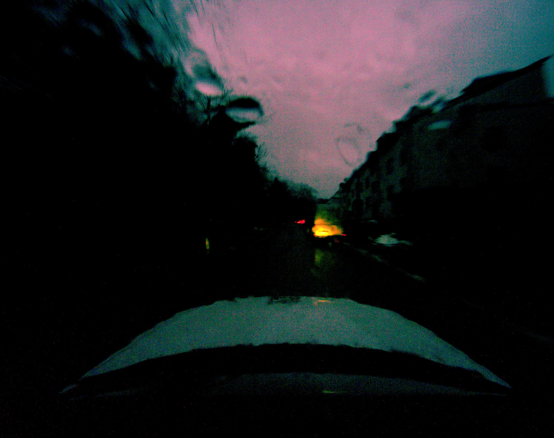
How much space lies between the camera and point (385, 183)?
22.5 metres

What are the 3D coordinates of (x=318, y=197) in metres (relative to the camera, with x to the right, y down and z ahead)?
(2.35, -1.25, 13.04)

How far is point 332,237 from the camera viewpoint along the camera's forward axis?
12.8m

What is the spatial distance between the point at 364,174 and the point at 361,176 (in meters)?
1.71

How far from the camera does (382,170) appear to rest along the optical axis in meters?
23.6

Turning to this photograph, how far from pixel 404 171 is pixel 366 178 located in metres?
12.4

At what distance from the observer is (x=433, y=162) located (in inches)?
658

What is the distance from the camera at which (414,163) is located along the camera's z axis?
55.4 ft

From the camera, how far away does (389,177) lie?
2148 centimetres

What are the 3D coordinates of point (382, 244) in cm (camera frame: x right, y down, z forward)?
(581, 152, 1185)

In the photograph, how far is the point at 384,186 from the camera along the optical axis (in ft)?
75.5

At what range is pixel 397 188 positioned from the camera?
19724 mm

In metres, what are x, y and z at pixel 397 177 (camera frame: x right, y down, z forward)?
(11.08, -3.81, 19.72)

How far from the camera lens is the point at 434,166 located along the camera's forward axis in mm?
16691

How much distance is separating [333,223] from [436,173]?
34.9 ft
